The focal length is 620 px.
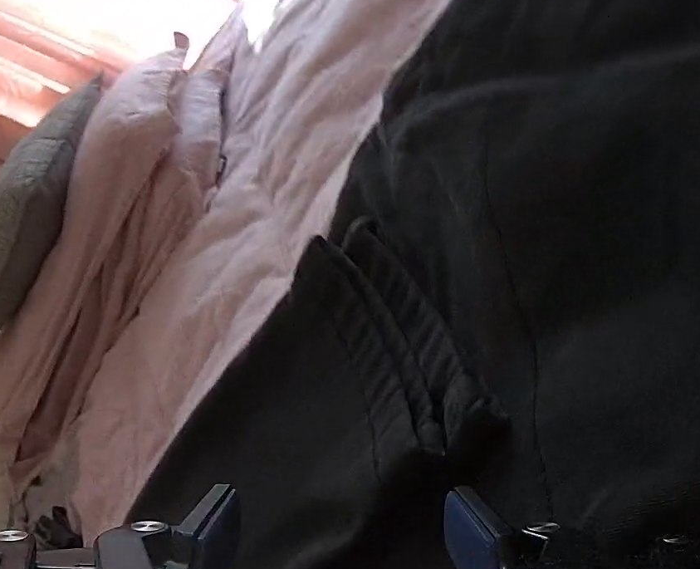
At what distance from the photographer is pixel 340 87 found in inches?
19.01

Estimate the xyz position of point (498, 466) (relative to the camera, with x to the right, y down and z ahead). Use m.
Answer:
(0.037, 0.044, 0.146)

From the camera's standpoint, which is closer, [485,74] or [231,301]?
[485,74]

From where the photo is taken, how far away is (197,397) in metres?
0.501

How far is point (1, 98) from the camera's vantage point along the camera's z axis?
164.8cm

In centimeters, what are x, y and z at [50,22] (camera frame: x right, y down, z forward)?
(-86.6, -79.3, 156.4)

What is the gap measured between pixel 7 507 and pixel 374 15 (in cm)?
104.5

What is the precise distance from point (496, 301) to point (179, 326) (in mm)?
461

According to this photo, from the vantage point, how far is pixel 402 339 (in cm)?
19.7

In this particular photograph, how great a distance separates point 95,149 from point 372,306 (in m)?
0.647

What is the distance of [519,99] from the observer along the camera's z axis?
19.2 cm

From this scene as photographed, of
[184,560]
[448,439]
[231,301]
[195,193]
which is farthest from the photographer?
[195,193]

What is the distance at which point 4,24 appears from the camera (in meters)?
1.519

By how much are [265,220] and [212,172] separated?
22.1cm

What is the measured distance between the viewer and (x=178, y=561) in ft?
0.313

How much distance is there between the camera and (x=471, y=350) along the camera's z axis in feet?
0.577

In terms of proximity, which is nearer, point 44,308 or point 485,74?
point 485,74

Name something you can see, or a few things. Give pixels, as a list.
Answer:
- pants (674, 151)
